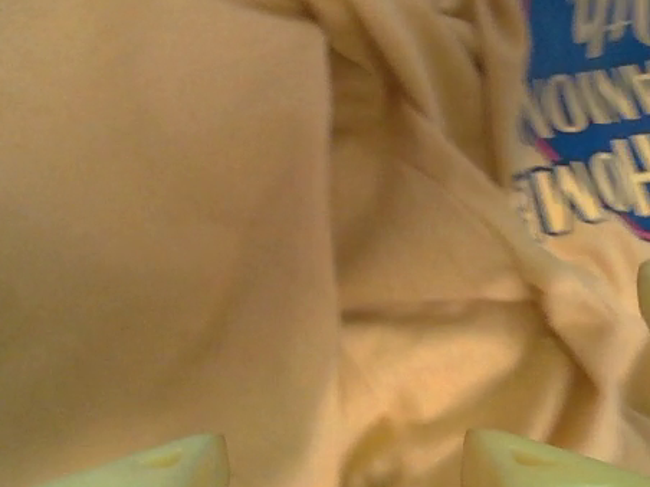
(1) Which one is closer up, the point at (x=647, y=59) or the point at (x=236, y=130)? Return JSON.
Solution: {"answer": "point at (x=236, y=130)"}
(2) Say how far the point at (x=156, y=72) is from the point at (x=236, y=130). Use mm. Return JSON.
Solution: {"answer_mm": 29}
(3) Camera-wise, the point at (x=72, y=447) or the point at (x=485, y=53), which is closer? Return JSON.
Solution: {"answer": "point at (x=72, y=447)"}
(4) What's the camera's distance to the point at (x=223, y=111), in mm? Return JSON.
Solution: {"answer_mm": 164}
